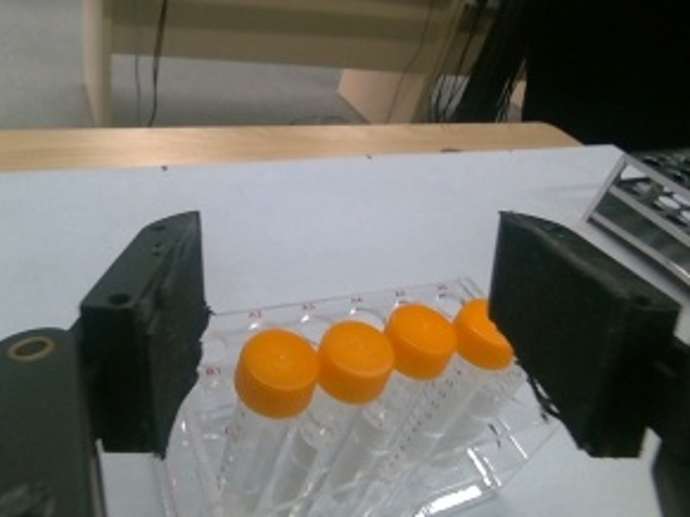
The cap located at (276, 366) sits 13.1 cm from the camera.
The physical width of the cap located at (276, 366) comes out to 2.0 cm.
